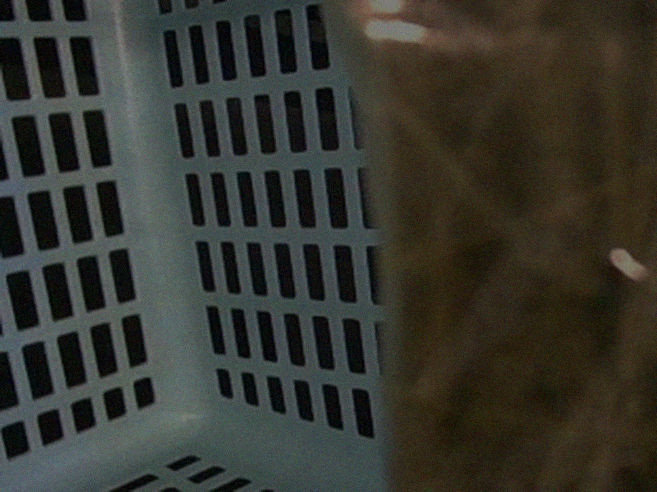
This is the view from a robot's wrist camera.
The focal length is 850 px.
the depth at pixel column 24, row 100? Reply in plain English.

Its depth is about 310 millimeters.

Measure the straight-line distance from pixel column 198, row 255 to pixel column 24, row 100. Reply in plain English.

The distance is about 82 millimeters.

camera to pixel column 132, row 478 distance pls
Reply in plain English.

The camera is 323 millimeters from pixel column 132, row 478.

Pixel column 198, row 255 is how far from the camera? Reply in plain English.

That's 341 millimeters.

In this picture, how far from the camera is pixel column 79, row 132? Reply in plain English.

Its depth is about 323 millimeters.

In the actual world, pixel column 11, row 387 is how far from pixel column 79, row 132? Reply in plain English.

Close to 94 millimeters.

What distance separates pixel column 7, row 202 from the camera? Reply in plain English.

It's roughly 308 millimeters from the lens.

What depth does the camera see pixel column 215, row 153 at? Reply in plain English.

About 322 millimeters.

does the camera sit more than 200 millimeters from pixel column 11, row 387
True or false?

True.

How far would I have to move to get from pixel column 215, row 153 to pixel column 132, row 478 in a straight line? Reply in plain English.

roughly 125 millimeters

